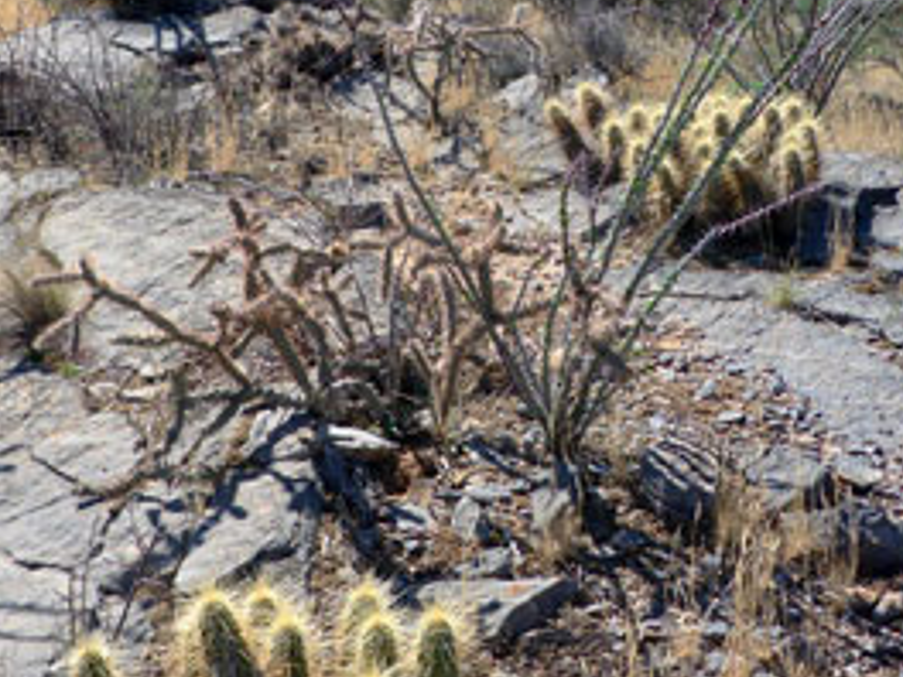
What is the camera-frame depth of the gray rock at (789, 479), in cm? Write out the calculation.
Edge pixels: (746, 478), (833, 478)
Physical span across the view ≈ 23.0 cm
Span in the image = 833 - 746 = 87 px
Focal length ≈ 1580 px
Distance from the camera = focal length × physical span / span in the image = 1580 × 23.0 / 87 = 417.7 cm
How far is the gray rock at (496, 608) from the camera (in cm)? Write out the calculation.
Edge pixels: (416, 598), (574, 593)
Physical span across the view ≈ 37.1 cm
Span in the image = √((574 - 416)² + (598 - 593)²) = 158 px
Distance from the camera = focal length × physical span / span in the image = 1580 × 37.1 / 158 = 371.0 cm
